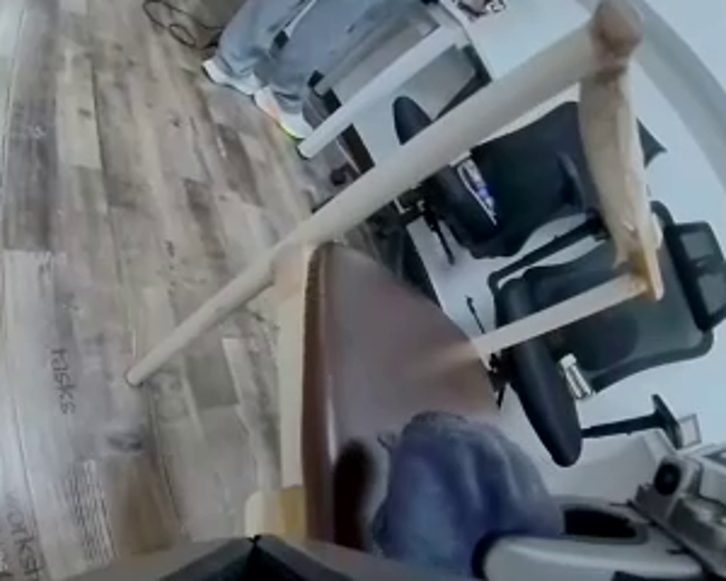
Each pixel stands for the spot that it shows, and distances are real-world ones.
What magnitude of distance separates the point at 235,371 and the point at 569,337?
112.3 centimetres

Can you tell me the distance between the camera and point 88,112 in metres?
0.667

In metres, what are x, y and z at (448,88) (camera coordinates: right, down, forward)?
(0.375, -0.823, 1.504)

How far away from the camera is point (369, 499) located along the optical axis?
0.194 m

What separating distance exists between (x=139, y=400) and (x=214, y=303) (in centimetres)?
26.8

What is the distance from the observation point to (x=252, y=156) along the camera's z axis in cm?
114.7

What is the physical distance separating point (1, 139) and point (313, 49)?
1.036 m

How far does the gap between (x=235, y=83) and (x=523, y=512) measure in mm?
1506

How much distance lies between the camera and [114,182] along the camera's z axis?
0.641 m

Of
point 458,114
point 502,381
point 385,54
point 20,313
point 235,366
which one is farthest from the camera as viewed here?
point 385,54

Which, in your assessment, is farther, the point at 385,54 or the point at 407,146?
the point at 385,54

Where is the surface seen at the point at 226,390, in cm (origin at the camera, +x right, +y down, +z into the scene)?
(-25.1, 18.5, 62.9)

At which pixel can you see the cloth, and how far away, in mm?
(465, 487), 156 mm

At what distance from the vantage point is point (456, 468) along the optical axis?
0.522ft

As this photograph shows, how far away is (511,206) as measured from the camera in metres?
1.355

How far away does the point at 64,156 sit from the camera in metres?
0.565

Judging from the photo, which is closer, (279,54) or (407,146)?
(407,146)

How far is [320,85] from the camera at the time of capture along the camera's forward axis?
207.9cm
